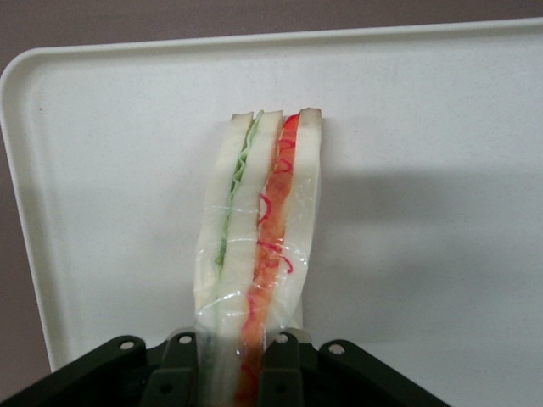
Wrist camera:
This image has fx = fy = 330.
Operator: Measure how far the tray at 424,128 and the wrapped sandwich at 259,246 are from each other. (in mm) No need to be exact.
Robot: Estimated: 118 mm.
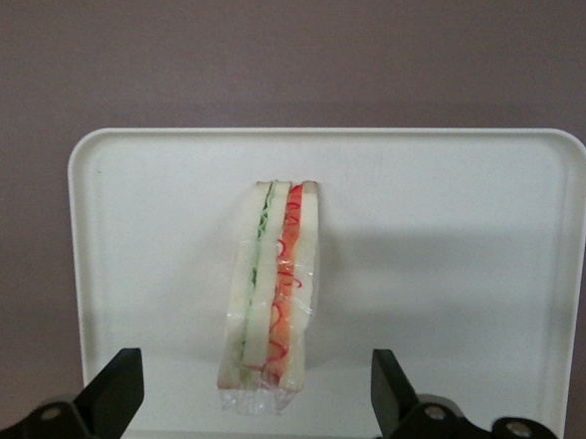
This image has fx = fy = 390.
Operator: Measure how far the tray at 447,243 and the spot at pixel 183,304 are from each other. (in mm) No need to be exact.
Robot: Estimated: 208 mm.
